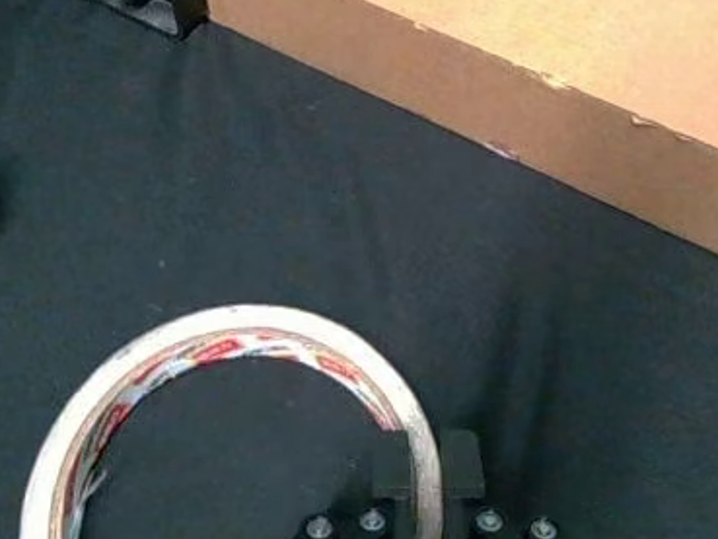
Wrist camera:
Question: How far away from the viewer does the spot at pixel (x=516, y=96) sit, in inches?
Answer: 8.4 inches from the camera.

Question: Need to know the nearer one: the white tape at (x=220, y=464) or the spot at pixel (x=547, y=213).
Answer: Pretty sure it's the white tape at (x=220, y=464).

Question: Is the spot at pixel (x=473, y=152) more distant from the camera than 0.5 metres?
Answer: No.

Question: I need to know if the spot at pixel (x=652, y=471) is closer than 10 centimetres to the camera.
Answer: No.

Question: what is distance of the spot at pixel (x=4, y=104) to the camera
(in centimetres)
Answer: 25.2 centimetres from the camera.

